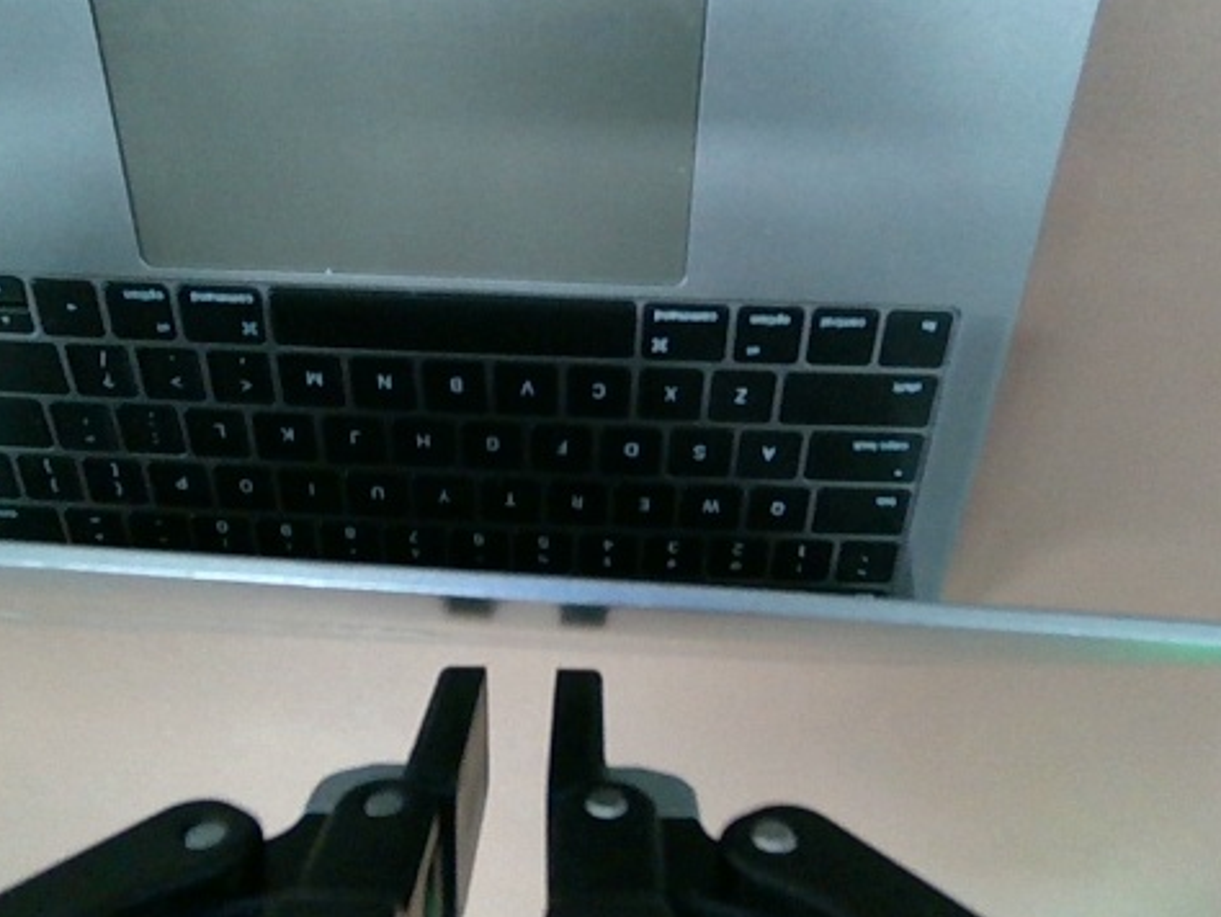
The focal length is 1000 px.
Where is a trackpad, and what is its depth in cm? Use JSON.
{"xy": [405, 83], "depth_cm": 22.6}
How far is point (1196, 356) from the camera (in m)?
0.265
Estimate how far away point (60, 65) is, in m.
0.226
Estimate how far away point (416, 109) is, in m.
0.228
